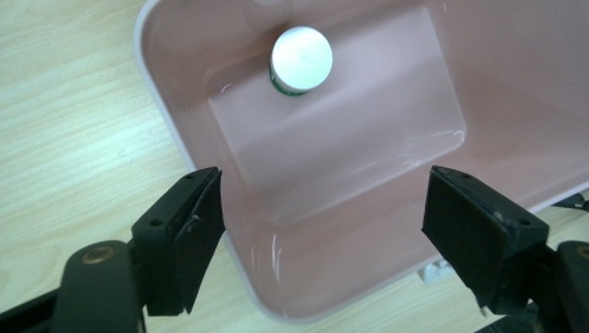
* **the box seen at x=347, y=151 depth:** 10.4 in
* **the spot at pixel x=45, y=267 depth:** 9.5 in
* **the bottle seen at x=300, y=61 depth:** 7.6 in
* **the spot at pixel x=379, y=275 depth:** 5.8 in
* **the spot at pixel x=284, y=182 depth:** 10.2 in
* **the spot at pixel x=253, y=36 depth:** 9.3 in
